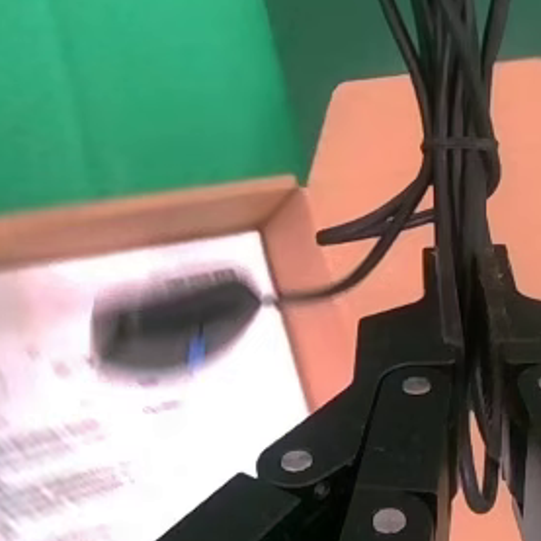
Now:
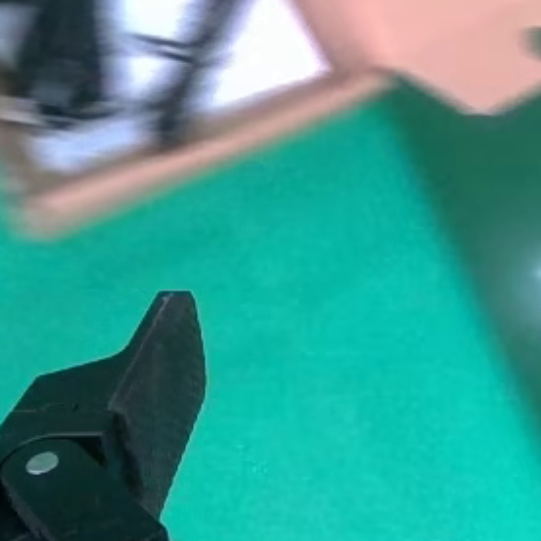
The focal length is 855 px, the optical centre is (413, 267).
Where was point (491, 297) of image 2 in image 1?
out of view
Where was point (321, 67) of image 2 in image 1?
out of view
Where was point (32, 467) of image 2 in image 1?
on the gripper
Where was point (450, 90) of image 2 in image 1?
out of view
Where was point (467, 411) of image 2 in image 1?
out of view
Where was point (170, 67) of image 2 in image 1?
out of view
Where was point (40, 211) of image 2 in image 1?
out of view
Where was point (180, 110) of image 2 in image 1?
out of view
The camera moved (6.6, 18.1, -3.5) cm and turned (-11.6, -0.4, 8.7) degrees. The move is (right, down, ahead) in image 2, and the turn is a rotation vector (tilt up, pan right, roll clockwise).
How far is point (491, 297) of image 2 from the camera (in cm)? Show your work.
Same point in image 1: out of view, so can't triangulate
Depth by eye ≈ 48.0 cm
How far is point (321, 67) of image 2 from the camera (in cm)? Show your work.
Same point in image 1: out of view, so can't triangulate
Depth by eye ≈ 44.7 cm
